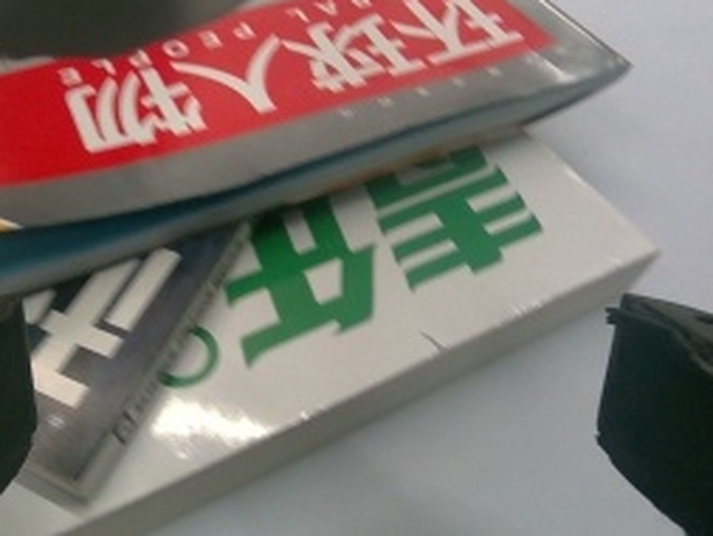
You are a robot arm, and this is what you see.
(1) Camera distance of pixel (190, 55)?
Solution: Around 6.3 in.
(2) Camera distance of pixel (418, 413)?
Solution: Around 5.7 in.
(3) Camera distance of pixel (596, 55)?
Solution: Around 6.9 in.
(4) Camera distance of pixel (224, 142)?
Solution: Around 5.5 in.
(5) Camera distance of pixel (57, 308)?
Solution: Around 4.7 in.
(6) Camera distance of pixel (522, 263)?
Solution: Around 5.9 in.
